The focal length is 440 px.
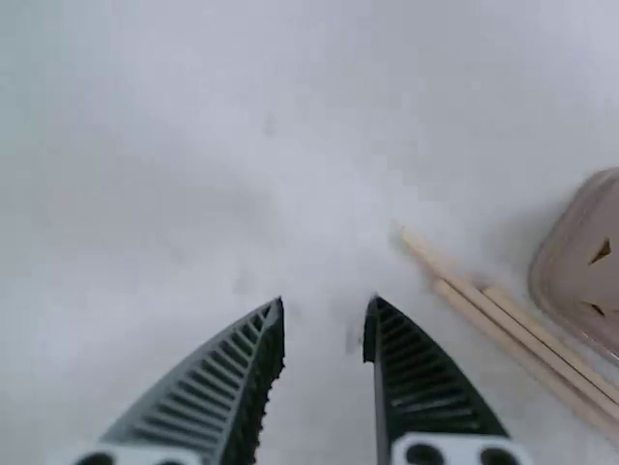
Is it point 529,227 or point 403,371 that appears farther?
point 529,227

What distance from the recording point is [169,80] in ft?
0.625

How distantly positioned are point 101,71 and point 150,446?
0.165m

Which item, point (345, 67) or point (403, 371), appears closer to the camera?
point (403, 371)

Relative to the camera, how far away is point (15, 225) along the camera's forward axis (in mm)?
185

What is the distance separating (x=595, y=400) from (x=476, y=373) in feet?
0.181

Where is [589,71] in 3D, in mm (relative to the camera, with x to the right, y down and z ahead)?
(131, -76, 205)

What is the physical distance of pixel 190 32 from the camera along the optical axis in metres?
0.192

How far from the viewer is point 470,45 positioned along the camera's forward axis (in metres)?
0.201

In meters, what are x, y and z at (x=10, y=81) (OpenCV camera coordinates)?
(-0.128, -0.064, 0.186)

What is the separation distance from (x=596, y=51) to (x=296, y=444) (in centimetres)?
22.7

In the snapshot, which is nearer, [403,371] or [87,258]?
[403,371]

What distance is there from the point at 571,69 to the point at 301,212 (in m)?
0.143

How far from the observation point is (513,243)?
200 millimetres

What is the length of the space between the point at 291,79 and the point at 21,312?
0.152m

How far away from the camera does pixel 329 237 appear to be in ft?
0.636

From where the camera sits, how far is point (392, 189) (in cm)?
19.6

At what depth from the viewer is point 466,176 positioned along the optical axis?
0.199 metres

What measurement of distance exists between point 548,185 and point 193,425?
0.186 metres

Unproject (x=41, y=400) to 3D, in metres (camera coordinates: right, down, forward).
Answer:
(-0.114, 0.070, 0.184)

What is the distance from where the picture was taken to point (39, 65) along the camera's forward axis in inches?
7.35
